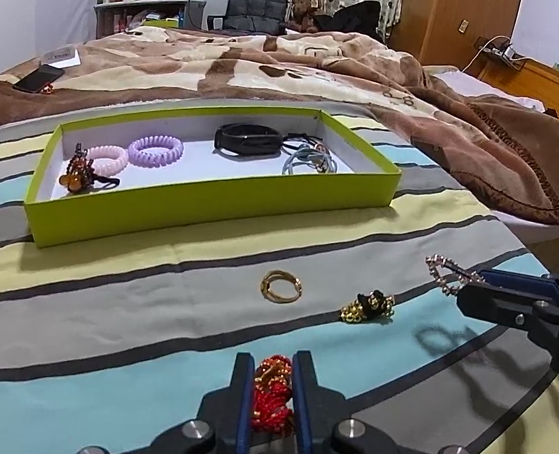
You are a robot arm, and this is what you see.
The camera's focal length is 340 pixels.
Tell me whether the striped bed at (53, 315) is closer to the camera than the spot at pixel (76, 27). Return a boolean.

true

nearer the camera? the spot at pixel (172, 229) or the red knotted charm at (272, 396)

the red knotted charm at (272, 396)

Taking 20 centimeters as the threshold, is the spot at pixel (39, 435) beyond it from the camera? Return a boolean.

false

